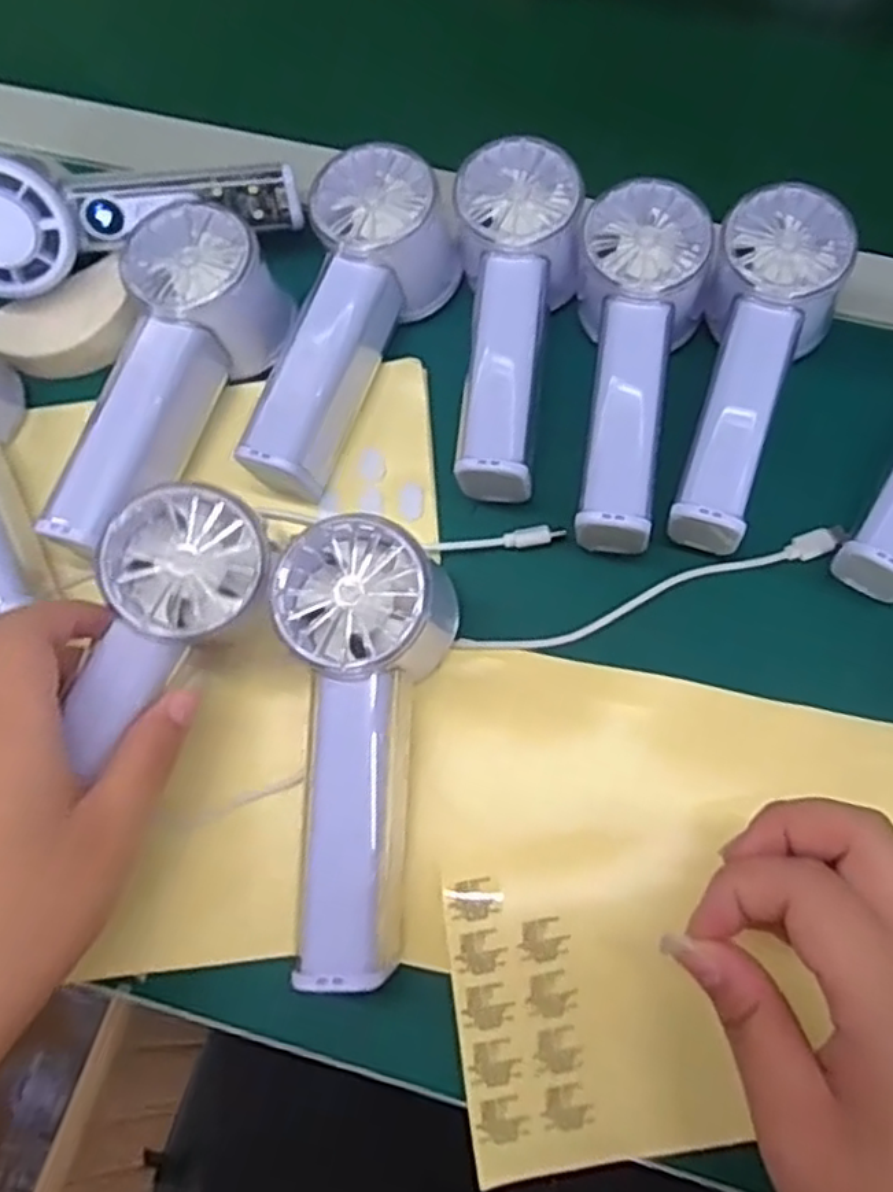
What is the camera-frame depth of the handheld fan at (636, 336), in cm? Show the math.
Edge pixels: (648, 178), (634, 554)
True size across the view ≈ 15.7 cm
Apparent size = √((648 − 634)² + (554 − 178)²) = 376 px
Focal length ≈ 850 px
Distance = focal length × true size ÷ apparent size = 850 × 15.7 ÷ 376 = 35.5 cm
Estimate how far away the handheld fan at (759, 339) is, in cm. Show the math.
Edge pixels: (811, 186), (676, 544)
True size across the view ≈ 16.4 cm
Apparent size = √((811 − 676)² + (544 − 186)²) = 383 px
Distance = focal length × true size ÷ apparent size = 850 × 16.4 ÷ 383 = 36.4 cm
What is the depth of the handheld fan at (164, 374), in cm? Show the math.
Edge pixels: (198, 201), (90, 549)
True size across the view ≈ 15.1 cm
Apparent size = √((198 − 90)² + (549 − 201)²) = 364 px
Distance = focal length × true size ÷ apparent size = 850 × 15.1 ÷ 364 = 35.3 cm
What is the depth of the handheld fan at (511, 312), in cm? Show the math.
Edge pixels: (517, 136), (517, 503)
True size across the view ≈ 15.9 cm
Apparent size = 503 − 136 = 367 px
Distance = focal length × true size ÷ apparent size = 850 × 15.9 ÷ 367 = 36.8 cm
